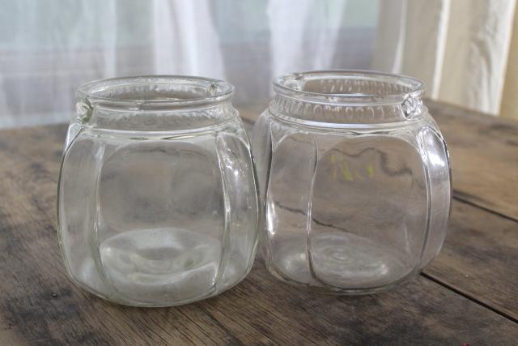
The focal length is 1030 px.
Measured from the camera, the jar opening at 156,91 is 793 mm away.
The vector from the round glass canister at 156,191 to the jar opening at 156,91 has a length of 106 mm.
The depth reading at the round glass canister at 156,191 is 719 mm.
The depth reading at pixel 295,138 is 745 mm.
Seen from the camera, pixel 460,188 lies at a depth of 1002 mm.
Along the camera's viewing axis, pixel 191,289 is 721 mm out.
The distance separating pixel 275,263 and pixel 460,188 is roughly 299 mm.
